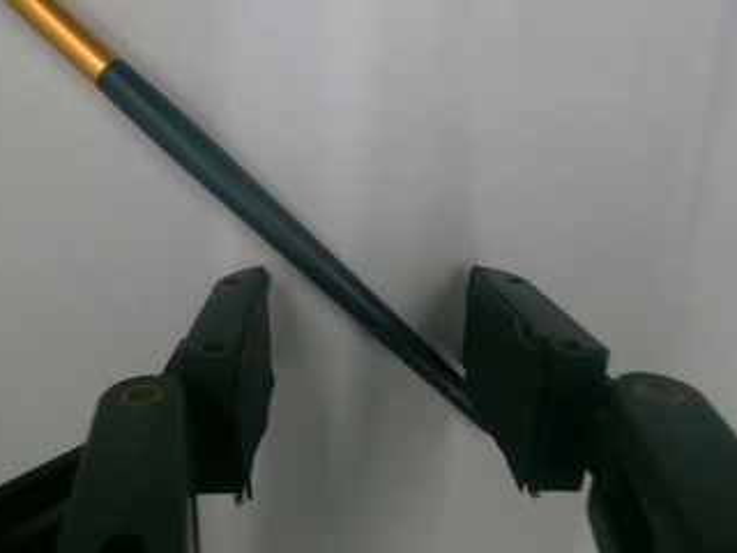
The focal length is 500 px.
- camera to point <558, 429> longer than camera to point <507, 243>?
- No.
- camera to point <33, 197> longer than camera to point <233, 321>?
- Yes.
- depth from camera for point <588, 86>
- Roughly 10.5cm.
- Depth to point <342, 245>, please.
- Roughly 10.5cm.
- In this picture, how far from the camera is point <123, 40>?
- Roughly 9.6cm.
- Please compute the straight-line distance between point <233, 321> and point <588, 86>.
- Roughly 8.4cm.
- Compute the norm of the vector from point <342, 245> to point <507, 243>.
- Roughly 3.5cm.
